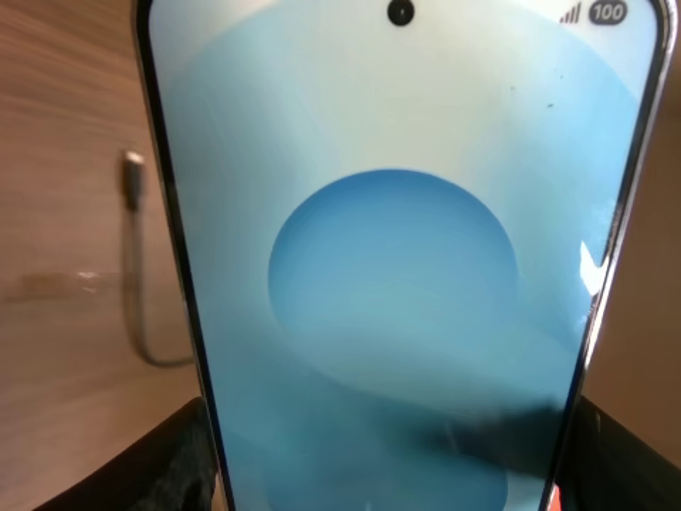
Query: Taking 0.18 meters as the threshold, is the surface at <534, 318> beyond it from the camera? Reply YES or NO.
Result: NO
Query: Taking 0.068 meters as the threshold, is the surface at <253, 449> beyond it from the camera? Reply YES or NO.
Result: YES
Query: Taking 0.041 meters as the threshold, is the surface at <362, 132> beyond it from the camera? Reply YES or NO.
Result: YES
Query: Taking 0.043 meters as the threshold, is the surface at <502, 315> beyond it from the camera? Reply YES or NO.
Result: YES
